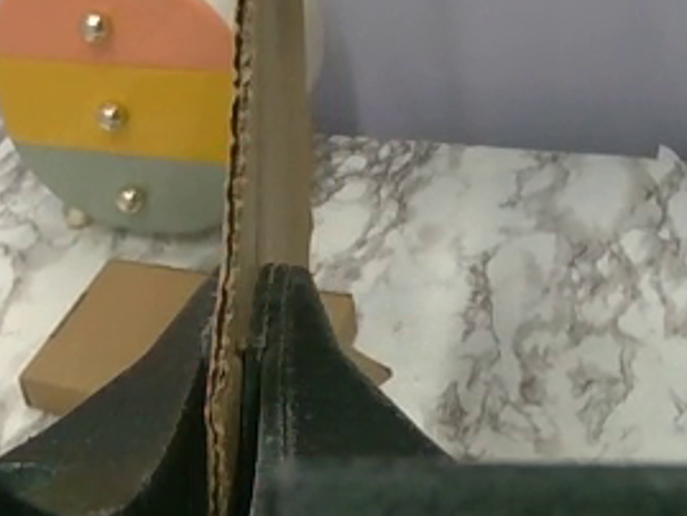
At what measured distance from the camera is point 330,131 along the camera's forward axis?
1018mm

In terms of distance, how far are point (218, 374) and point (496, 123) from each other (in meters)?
0.894

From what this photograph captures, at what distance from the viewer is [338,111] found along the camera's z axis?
1.001 metres

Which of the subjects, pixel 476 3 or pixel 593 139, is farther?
pixel 593 139

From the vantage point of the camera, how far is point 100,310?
73.4cm

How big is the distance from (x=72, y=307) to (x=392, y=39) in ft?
1.307

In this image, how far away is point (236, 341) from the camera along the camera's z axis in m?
0.109

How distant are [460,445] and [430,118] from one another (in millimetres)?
411

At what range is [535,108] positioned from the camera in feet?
3.111

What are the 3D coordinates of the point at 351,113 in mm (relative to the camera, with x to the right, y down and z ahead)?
(7, -145, 999)

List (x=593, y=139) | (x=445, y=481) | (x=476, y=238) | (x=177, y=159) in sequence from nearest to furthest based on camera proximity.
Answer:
1. (x=445, y=481)
2. (x=177, y=159)
3. (x=476, y=238)
4. (x=593, y=139)

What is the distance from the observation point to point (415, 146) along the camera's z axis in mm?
932

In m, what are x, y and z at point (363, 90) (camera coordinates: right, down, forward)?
(0.020, -0.165, 0.978)

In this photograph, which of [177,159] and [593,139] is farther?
[593,139]

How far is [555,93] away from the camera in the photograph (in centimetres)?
93.3

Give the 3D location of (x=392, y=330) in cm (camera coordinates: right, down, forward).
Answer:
(3.5, 5.2, 74.7)

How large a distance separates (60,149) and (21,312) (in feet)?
0.438

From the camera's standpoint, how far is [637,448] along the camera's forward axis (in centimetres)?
64.9

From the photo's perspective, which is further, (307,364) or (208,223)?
(208,223)

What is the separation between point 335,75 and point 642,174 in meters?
0.304

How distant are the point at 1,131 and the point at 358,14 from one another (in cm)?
39.0

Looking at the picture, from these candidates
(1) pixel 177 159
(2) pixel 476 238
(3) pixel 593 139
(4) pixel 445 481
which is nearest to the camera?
(4) pixel 445 481

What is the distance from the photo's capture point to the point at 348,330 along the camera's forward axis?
72.3cm
